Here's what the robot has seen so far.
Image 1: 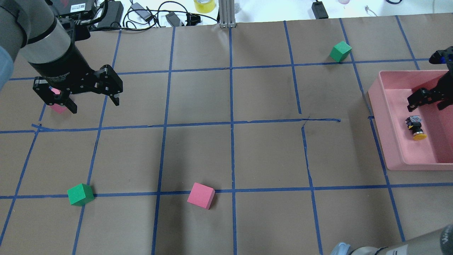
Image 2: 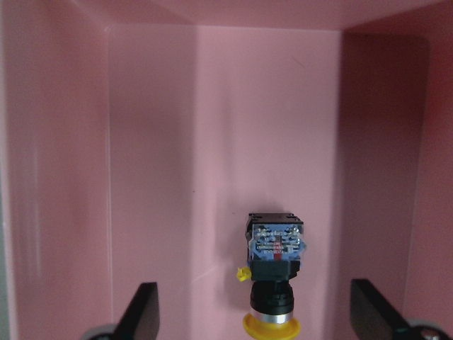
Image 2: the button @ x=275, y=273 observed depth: 19 cm
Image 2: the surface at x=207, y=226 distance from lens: 22 cm
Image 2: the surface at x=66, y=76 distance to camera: 17 cm
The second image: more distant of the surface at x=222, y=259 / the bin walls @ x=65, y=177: the surface at x=222, y=259
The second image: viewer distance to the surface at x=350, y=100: 22 cm
